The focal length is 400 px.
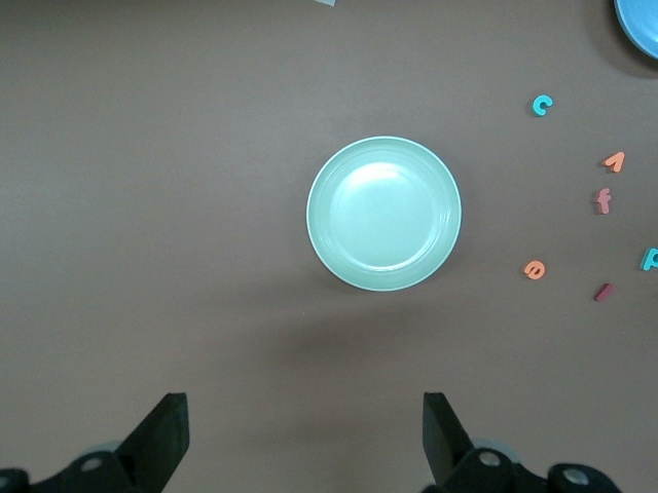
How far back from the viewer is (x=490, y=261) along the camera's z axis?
1.772 feet

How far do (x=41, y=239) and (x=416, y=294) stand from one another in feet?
1.710

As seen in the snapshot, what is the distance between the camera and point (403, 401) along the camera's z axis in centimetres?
56.9

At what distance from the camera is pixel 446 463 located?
12.0 cm

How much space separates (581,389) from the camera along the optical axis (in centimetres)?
56.5

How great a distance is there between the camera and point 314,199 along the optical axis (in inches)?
20.03

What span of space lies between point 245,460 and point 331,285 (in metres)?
0.296

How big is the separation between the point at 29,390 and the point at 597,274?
2.700 ft

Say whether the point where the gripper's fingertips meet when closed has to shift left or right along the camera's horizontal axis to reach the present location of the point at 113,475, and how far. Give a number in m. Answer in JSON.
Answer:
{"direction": "left", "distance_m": 0.044}

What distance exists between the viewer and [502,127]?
20.30 inches

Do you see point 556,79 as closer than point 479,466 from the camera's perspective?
No

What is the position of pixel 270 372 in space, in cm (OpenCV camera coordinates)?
(-8.7, 17.2, 56.5)

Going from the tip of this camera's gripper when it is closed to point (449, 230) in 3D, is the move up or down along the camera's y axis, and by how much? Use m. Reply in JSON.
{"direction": "up", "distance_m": 0.089}

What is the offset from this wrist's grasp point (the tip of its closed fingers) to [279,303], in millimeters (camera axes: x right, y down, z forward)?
(-63, 10, 387)

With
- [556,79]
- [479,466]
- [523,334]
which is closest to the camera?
[479,466]

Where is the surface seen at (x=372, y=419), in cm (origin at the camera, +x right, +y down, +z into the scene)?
(5.8, 24.4, 57.4)

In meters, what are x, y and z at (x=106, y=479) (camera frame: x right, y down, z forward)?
(-0.056, 0.056, 0.098)

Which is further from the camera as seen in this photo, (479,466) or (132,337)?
(132,337)

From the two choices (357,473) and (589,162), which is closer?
(589,162)

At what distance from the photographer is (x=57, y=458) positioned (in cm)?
58.9

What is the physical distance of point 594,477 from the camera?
0.093 m

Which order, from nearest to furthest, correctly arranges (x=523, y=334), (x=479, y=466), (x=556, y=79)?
1. (x=479, y=466)
2. (x=556, y=79)
3. (x=523, y=334)

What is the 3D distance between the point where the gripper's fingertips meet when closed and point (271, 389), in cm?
43.4

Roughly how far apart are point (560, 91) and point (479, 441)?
494 mm

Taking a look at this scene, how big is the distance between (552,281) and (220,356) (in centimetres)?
47.3

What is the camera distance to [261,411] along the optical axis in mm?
574

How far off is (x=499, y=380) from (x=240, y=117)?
0.508m
